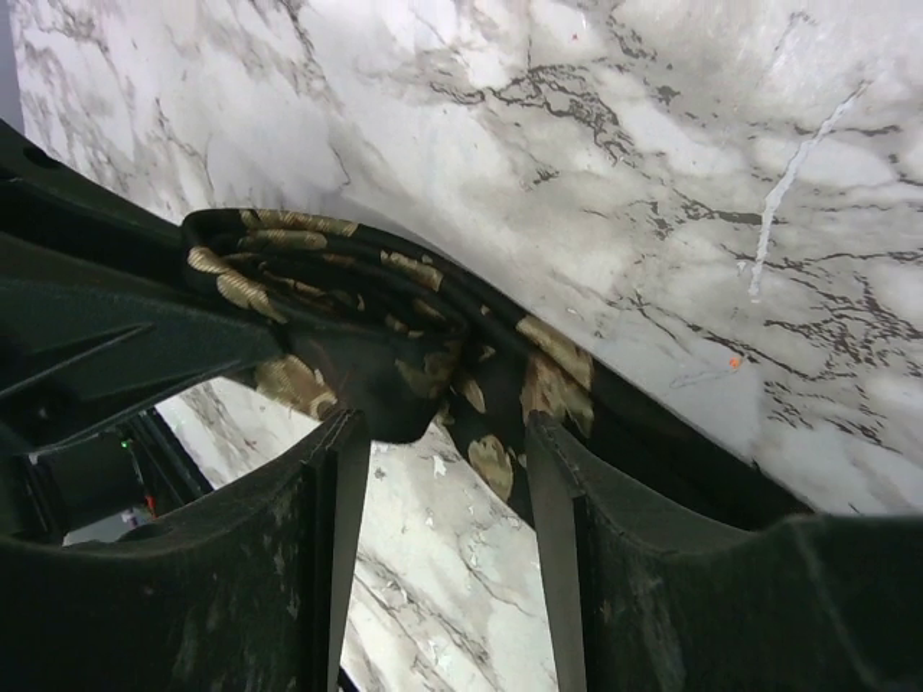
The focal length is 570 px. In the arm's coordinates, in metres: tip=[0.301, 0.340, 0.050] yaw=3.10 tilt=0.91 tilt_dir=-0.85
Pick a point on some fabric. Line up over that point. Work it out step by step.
Fabric: pixel (392, 332)
Where the gripper would land: (511, 395)
Error right in the image ≈ -0.021 m
Error up in the image ≈ 0.021 m
Image right, in the arm's axes = (cos(yaw), sin(yaw)) = (cos(3.10), sin(3.10)) = (-0.999, 0.042)
Image up, in the arm's axes = (-sin(yaw), cos(yaw)) = (-0.042, -0.999)
Move = error right × image right + error up × image up = -0.021 × (-0.999, 0.042) + 0.021 × (-0.042, -0.999) = (0.020, -0.022) m
Target = tip + move = (0.301, 0.340) + (0.020, -0.022) = (0.321, 0.318) m
Distance to move = √(0.020² + (-0.022)²) = 0.030 m
Lined up before the move (within 0.02 m)? 0.030 ≥ 0.02, so no
